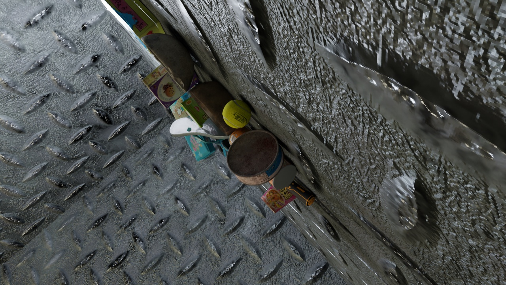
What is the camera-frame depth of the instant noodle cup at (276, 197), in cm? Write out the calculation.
Edges: (267, 206), (286, 189)
True size across the view ≈ 8.3 cm
Apparent size = √((286 - 267)² + (206 - 189)²) = 25 px
Focal length ≈ 360 px
Depth = focal length · true size / apparent size = 360 · 8.3 / 25 = 119.5 cm
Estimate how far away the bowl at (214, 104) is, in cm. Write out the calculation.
Edges: (197, 84), (234, 129)
True size across the view ≈ 16.0 cm
Apparent size = √((234 - 197)² + (129 - 84)²) = 58 px
Depth = focal length · true size / apparent size = 360 · 16.0 / 58 = 99.3 cm
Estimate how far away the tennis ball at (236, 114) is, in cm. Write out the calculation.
Edges: (222, 114), (251, 114)
True size across the view ≈ 6.8 cm
Apparent size = 251 - 222 = 29 px
Depth = focal length · true size / apparent size = 360 · 6.8 / 29 = 84.4 cm
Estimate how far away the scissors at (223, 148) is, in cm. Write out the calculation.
Edges: (226, 138), (226, 156)
True size across the view ≈ 5.9 cm
Apparent size = 156 - 138 = 18 px
Depth = focal length · true size / apparent size = 360 · 5.9 / 18 = 118.0 cm
